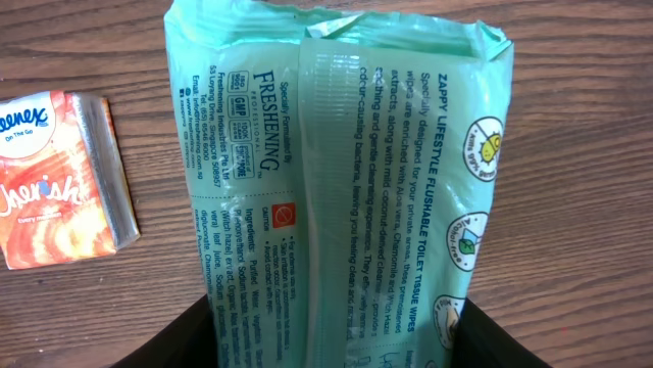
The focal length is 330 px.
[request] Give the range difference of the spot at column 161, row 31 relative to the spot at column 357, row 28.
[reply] 3.8 inches
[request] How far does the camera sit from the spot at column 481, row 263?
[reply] 7.6 inches
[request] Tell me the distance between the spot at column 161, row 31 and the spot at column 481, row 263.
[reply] 8.4 inches
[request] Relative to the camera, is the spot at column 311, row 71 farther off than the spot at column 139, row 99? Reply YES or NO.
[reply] NO
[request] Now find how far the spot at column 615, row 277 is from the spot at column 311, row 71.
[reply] 9.4 inches
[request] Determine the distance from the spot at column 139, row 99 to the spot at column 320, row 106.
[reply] 5.7 inches
